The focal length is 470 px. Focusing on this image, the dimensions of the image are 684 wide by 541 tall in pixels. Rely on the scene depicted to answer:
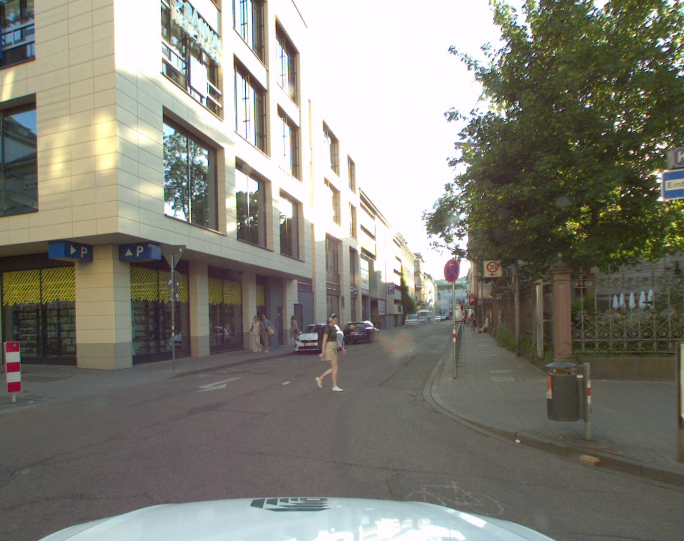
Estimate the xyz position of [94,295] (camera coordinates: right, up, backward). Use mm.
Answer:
(-7646, -752, -13641)

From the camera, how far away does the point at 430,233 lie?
42523 millimetres

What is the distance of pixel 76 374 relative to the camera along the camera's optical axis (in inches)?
513

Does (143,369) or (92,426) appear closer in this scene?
(92,426)

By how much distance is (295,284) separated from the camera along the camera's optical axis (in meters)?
29.0

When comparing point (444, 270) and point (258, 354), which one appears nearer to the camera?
point (444, 270)

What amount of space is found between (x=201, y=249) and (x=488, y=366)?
32.9ft

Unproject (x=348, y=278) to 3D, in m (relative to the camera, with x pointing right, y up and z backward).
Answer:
(0.34, -0.82, -42.75)

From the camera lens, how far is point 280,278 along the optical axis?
26258mm

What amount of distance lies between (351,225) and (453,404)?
40280 millimetres

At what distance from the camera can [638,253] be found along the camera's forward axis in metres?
11.7

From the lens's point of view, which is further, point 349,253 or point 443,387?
point 349,253

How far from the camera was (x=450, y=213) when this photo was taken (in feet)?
41.9

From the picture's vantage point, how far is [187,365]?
52.0 feet

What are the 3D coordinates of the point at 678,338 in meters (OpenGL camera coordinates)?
(7.46, -1.57, -11.50)

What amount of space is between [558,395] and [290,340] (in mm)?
22263

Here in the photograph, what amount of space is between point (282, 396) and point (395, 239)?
68.3 meters

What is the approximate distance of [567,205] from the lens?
1108 centimetres

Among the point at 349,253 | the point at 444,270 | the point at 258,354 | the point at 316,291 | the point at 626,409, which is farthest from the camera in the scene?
the point at 349,253

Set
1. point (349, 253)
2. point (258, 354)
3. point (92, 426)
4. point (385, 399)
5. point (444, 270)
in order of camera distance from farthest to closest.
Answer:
point (349, 253), point (258, 354), point (444, 270), point (385, 399), point (92, 426)

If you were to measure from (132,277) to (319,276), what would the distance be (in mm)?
20377

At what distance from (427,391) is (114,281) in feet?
31.4

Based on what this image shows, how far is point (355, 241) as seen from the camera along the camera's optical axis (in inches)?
1823
